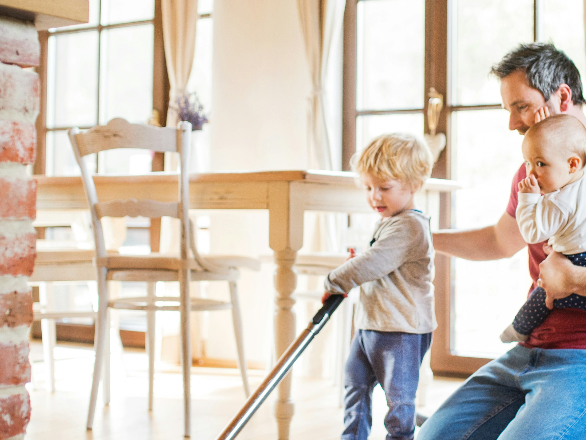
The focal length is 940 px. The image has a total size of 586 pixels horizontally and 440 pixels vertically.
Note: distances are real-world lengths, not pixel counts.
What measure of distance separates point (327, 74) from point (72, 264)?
1.36 metres

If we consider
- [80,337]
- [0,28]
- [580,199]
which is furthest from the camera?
[80,337]

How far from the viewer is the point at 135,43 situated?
487cm

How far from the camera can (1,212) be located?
1.02 m

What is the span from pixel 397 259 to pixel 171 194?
949 mm

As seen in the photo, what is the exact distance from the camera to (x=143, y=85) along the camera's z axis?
4826 millimetres

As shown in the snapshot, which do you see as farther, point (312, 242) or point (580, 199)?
point (312, 242)

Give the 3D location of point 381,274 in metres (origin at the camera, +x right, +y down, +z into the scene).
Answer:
(0.21, 0.13, 2.29)

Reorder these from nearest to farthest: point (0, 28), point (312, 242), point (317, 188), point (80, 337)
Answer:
point (0, 28) < point (317, 188) < point (312, 242) < point (80, 337)

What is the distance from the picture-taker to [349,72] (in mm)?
4119

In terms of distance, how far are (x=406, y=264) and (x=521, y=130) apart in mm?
464

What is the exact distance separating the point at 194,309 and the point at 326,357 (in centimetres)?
111

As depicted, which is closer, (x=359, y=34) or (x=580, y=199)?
(x=580, y=199)

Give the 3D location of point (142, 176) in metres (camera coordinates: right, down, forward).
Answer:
(-0.47, -0.14, 3.02)

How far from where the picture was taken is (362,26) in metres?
4.12

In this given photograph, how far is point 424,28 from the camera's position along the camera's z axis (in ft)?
12.8

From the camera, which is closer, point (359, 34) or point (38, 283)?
point (38, 283)

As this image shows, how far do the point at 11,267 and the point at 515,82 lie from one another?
1.37m

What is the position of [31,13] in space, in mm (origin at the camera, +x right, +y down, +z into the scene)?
(-282, -225, 1048)

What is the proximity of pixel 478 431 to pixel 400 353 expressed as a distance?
29 centimetres

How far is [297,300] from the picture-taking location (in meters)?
3.53

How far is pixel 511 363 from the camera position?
7.03 feet

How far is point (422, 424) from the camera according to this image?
7.97 ft
